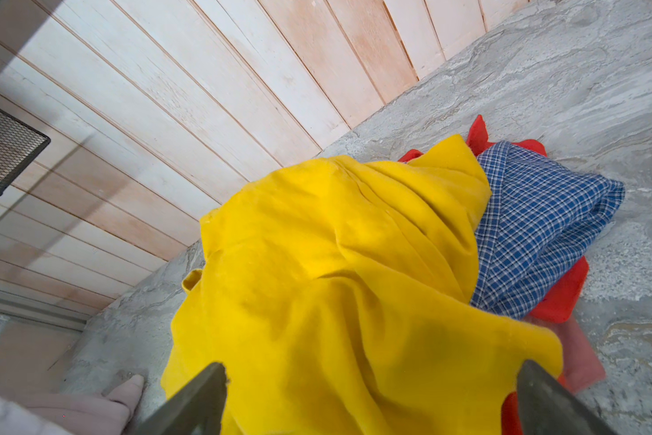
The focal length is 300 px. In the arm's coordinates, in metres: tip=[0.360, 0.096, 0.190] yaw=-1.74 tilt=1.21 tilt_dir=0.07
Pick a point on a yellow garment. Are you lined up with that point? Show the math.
Yellow garment: pixel (371, 369)
Going straight down, the gripper lands at: (442, 404)
Error right in the image: about -0.025 m
Error up in the image: about 0.013 m
Image right, in the arm's axes = (cos(yaw), sin(yaw)) = (cos(-1.74), sin(-1.74)) = (-0.168, -0.986)
Image up, in the arm's axes = (-sin(yaw), cos(yaw)) = (0.986, -0.168)
Move = error right * image right + error up * image up = -0.025 * (-0.168, -0.986) + 0.013 * (0.986, -0.168) = (0.017, 0.022) m
Target = tip + move = (0.360, 0.096) + (0.017, 0.022) = (0.377, 0.118) m
Distance to move = sqrt(0.017^2 + 0.022^2) = 0.028 m
Lined up (within 0.02 m)? 0.028 >= 0.02, so no
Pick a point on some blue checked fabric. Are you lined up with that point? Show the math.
Blue checked fabric: pixel (552, 208)
Going straight down, the gripper lands at: (442, 404)
Error right in the image: about 0.079 m
Error up in the image: about 0.108 m
Image right, in the arm's axes = (cos(yaw), sin(yaw)) = (cos(-1.74), sin(-1.74)) = (-0.168, -0.986)
Image up, in the arm's axes = (-sin(yaw), cos(yaw)) = (0.986, -0.168)
Move = error right * image right + error up * image up = 0.079 * (-0.168, -0.986) + 0.108 * (0.986, -0.168) = (0.093, -0.096) m
Target = tip + move = (0.360, 0.096) + (0.093, -0.096) = (0.453, 0.000) m
Distance to move = sqrt(0.093^2 + (-0.096)^2) = 0.134 m
Lined up (within 0.02 m)? 0.134 >= 0.02, so no
